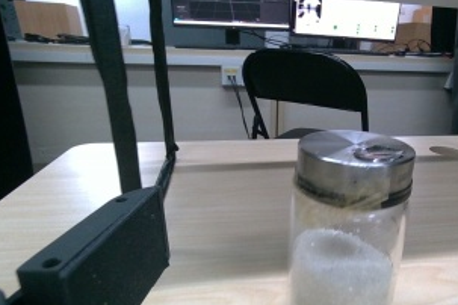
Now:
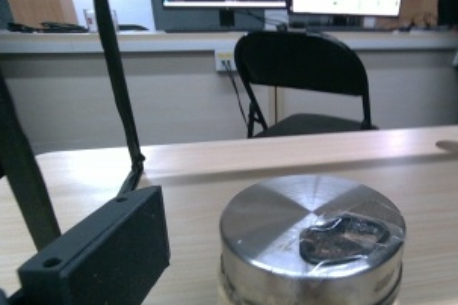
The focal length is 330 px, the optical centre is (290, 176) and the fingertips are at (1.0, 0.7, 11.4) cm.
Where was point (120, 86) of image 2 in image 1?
[162, 82]
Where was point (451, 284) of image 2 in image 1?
[443, 243]
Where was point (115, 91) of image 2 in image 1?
[158, 86]
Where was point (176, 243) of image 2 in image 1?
[216, 211]
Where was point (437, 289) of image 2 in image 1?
[432, 245]
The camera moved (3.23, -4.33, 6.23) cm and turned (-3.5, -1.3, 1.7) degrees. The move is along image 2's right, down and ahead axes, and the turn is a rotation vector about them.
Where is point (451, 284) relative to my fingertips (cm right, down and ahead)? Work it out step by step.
Same point in image 1: (443, 243)
Lens distortion: small
Without the rotation = (443, 243) rotated by (3.5, 1.3, -1.7) degrees = (452, 218)
Disparity in y = 218 − 284 = -66 px
Pixels from centre = 218 − 176 = 42 px
Depth = (focal length × move down − pixels from centre × move ahead) / disparity = (330 × (-4.33) − 42 × 6.23) / (-66) = (-1428.9 − 261.66) / (-66) = -1690.56 / (-66) = 25.6 cm
Right of the camera ≈ 12.6 cm
Down from the camera ≈ 8.5 cm
Offset = (right, down, depth) − fingertips = (12.6, 8.5, 25.6) − (1.0, 0.7, 11.4) = (11.6, 7.8, 14.2) cm
Between the fingers? no
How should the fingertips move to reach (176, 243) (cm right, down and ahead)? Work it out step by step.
Same point in image 1: (216, 211)
Lens distortion: small
Without the rotation = (216, 211) rotated by (3.5, 1.3, -1.7) degrees = (225, 193)
Disparity in y = 193 − 243 = -50 px
Pixels from centre = 193 − 176 = 17 px
Depth = (focal length × move down − pixels from centre × move ahead) / disparity = (330 × (-4.33) − 17 × 6.23) / (-50) = (-1428.9 − 105.91) / (-50) = -1534.81 / (-50) = 30.7 cm
Right of the camera ≈ -10.7 cm
Down from the camera ≈ 6.4 cm
Offset = (right, down, depth) − fingertips = (-10.7, 6.4, 30.7) − (1.0, 0.7, 11.4) = (-11.7, 5.7, 19.3) cm
Between the fingers? no
